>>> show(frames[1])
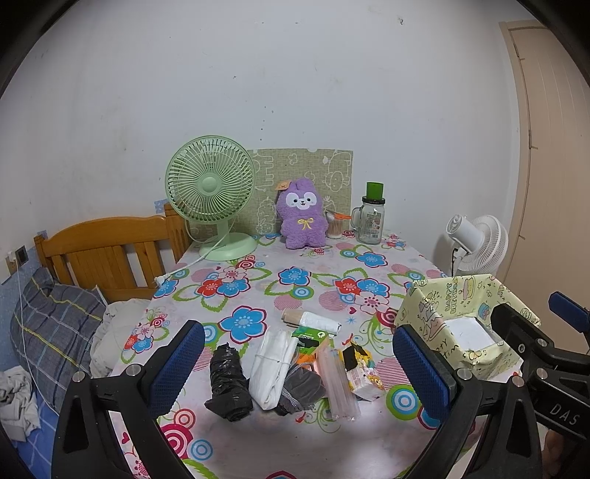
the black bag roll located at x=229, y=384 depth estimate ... 0.227 metres.
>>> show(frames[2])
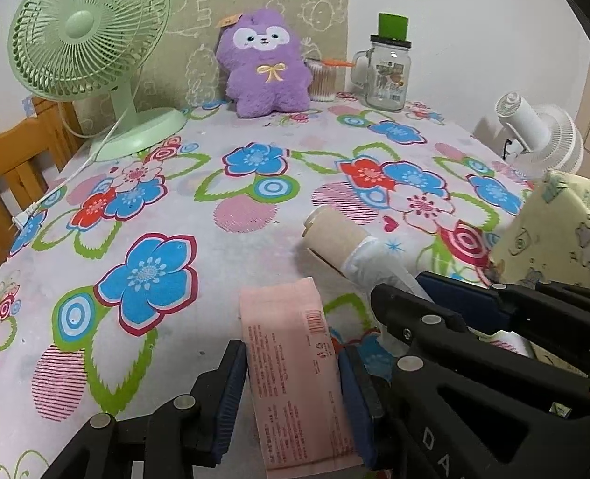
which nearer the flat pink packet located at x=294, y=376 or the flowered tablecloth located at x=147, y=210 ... The flat pink packet.
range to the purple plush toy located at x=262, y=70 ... 0.385 metres.
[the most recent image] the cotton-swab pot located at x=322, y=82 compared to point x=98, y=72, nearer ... Point x=98, y=72.
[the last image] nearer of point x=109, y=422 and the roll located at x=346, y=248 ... Point x=109, y=422.
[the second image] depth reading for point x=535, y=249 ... 0.135 metres.
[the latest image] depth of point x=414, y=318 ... 0.099 metres.
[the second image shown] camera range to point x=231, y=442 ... 0.112 metres.
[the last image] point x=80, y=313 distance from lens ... 0.163 metres.
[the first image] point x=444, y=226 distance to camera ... 0.848 metres.
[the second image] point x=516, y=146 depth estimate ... 0.565 metres.
